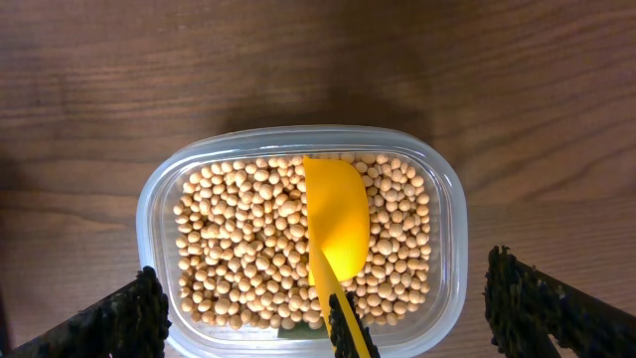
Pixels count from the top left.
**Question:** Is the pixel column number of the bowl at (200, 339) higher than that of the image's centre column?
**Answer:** No

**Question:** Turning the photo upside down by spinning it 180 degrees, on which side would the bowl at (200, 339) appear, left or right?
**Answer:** Right

